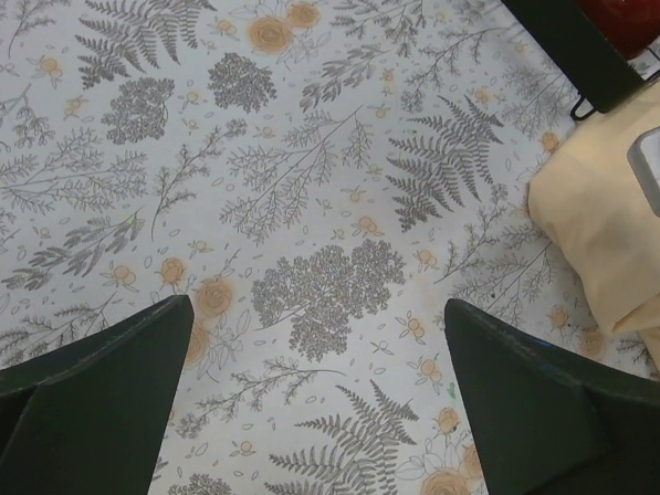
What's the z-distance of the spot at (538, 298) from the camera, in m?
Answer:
0.389 metres
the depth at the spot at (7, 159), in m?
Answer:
0.339 metres
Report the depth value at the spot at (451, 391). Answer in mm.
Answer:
355 millimetres
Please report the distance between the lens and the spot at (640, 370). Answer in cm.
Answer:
39.0 centimetres
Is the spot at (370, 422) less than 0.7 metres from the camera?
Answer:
Yes
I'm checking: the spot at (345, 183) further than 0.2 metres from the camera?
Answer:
Yes
